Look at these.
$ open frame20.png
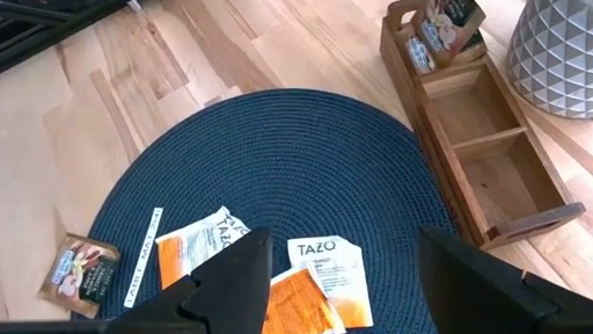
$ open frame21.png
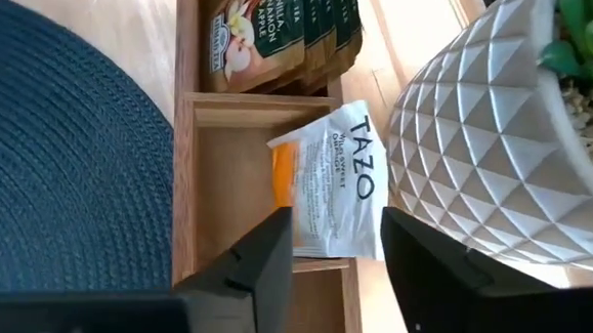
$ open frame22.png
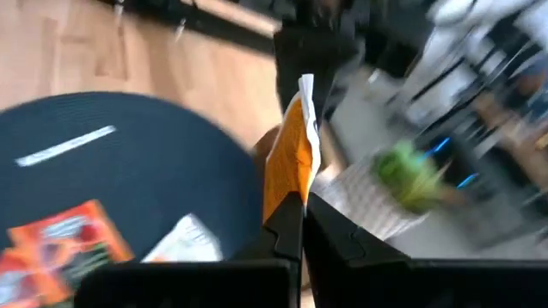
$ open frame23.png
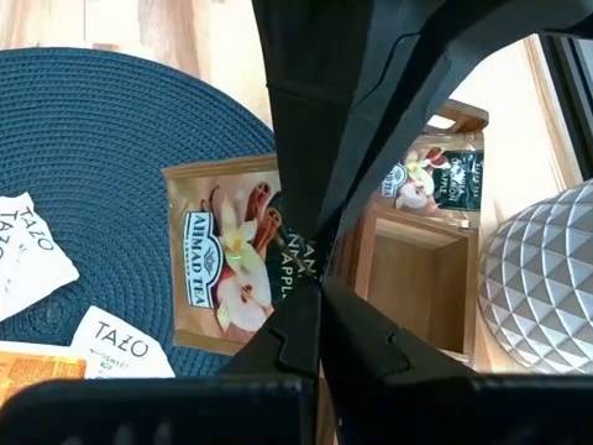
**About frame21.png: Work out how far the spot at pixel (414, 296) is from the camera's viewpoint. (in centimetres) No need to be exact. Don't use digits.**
eight centimetres

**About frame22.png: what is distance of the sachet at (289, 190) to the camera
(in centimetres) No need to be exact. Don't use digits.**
eleven centimetres

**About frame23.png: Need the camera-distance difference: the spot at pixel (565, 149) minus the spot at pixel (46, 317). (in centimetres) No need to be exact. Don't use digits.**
thirteen centimetres

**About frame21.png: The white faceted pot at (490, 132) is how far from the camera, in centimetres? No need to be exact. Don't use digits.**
eleven centimetres

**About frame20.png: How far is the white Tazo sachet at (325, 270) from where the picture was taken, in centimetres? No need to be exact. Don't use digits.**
thirty-two centimetres

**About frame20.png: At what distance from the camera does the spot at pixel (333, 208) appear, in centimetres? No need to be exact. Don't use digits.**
thirty-six centimetres

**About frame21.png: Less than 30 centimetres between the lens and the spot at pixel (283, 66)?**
yes

